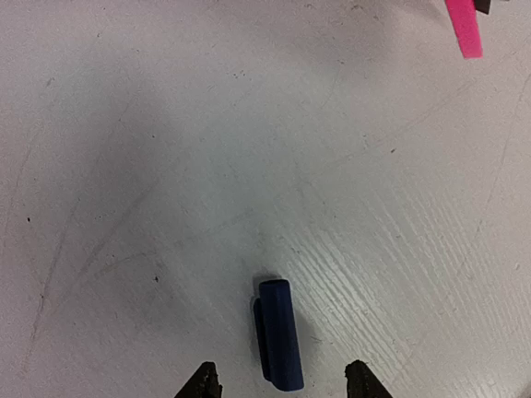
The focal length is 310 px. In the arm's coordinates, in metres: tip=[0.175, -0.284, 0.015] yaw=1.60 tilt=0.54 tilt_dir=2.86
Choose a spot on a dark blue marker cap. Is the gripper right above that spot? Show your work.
Dark blue marker cap: pixel (273, 308)
Spot straight below the gripper: (282, 359)
Error right in the image ~ -0.003 m
Error up in the image ~ 0.020 m
Image right, in the arm's axes = (cos(yaw), sin(yaw)) = (cos(1.60), sin(1.60)) = (-0.029, 1.000)
Image up, in the arm's axes = (-sin(yaw), cos(yaw)) = (-1.000, -0.029)
Move = error right * image right + error up * image up = -0.003 * (-0.029, 1.000) + 0.020 * (-1.000, -0.029) = (-0.020, -0.004) m
Goal = tip + move = (0.175, -0.284) + (-0.020, -0.004) = (0.155, -0.288) m
Distance to move = sqrt((-0.020)**2 + (-0.004)**2) = 0.02040 m
Lined up (within 0.02 m)? 0.02040 >= 0.02, so no
